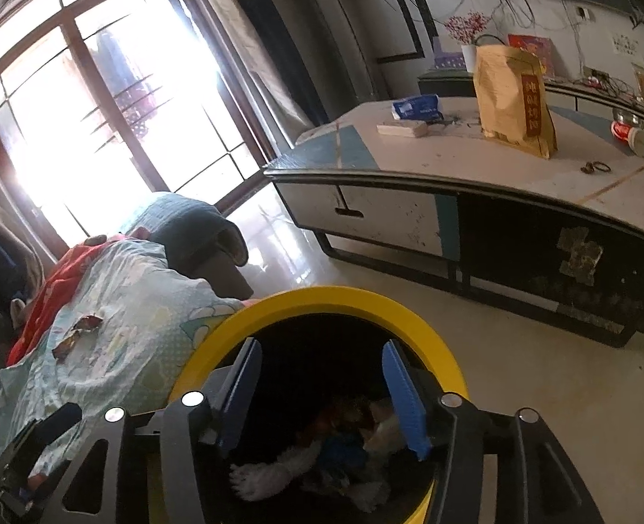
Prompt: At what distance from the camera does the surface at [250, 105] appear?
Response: Approximately 1.81 metres.

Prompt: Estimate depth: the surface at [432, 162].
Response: Approximately 0.57 metres.

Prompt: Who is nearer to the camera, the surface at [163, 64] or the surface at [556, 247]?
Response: The surface at [556, 247].

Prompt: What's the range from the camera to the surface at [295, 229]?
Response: Approximately 1.45 metres.

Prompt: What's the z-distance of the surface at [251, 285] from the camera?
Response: Approximately 1.24 metres.

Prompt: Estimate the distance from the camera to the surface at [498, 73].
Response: Approximately 0.40 metres.

